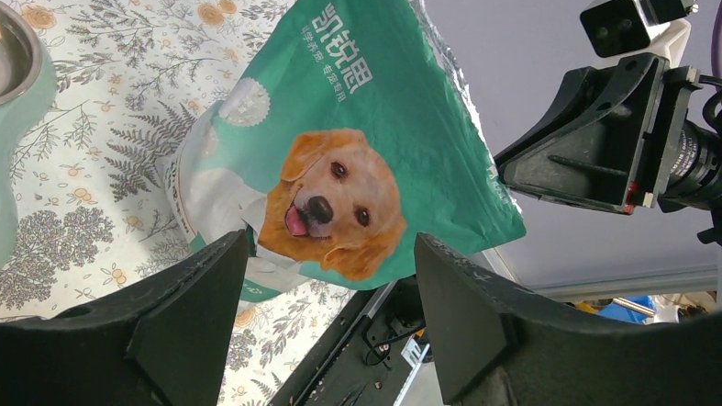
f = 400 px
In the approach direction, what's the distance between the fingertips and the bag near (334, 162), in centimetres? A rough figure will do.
12 centimetres
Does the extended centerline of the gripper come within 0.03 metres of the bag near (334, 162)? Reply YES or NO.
NO
